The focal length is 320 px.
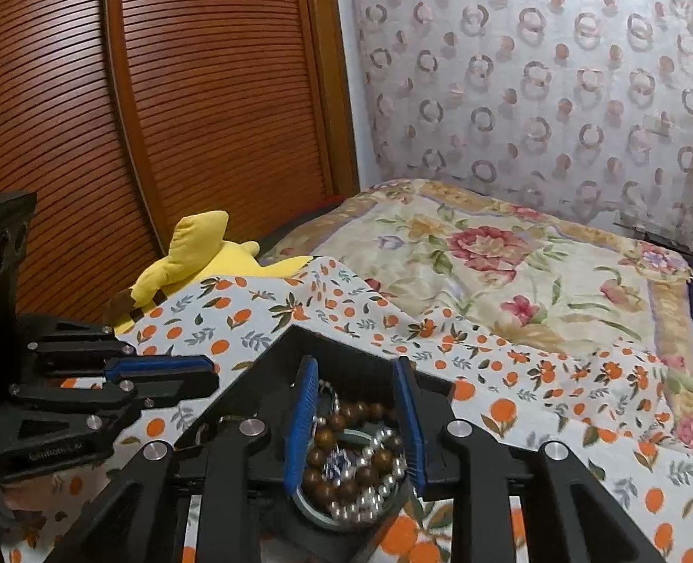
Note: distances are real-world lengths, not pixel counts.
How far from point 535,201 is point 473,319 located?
1.400 m

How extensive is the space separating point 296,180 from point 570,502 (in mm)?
1179

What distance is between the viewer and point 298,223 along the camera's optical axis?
1101 millimetres

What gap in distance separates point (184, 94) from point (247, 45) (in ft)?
0.903

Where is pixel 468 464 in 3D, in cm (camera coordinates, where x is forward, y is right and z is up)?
(6.3, 2.8, -4.3)

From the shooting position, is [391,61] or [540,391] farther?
[391,61]

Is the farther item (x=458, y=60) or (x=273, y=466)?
(x=458, y=60)

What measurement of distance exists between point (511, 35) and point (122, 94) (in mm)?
1779

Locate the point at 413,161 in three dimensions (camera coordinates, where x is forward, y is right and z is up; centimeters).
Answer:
(199.2, 43.8, 79.0)

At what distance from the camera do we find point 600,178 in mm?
1303

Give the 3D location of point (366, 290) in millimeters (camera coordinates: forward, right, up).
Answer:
(677, 41, -20)

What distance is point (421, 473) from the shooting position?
6.6 cm

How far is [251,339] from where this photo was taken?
0.315m

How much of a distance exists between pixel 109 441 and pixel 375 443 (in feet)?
0.502

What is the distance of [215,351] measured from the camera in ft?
1.005

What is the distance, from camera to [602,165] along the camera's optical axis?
1260 millimetres

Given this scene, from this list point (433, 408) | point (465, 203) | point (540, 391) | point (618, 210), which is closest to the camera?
point (433, 408)

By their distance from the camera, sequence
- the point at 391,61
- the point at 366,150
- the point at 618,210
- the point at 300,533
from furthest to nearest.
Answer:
the point at 366,150 → the point at 391,61 → the point at 618,210 → the point at 300,533

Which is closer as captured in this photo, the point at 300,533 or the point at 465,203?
the point at 300,533

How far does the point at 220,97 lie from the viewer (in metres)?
0.775

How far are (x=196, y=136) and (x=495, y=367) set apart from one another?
2.989 feet

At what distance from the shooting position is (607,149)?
3.910 ft

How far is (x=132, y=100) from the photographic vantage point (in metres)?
0.570
